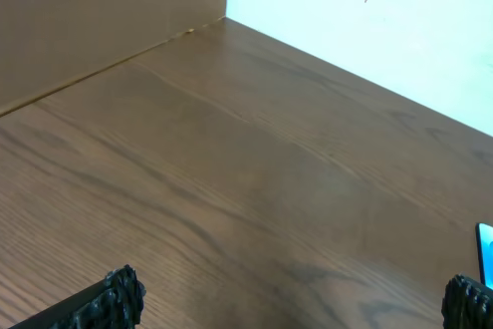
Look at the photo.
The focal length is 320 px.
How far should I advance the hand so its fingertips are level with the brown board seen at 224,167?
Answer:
About 389 millimeters
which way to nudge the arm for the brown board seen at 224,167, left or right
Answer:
Left
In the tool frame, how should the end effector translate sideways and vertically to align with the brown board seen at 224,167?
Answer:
105 millimeters left, 133 millimeters down
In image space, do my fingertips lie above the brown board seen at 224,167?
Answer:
No
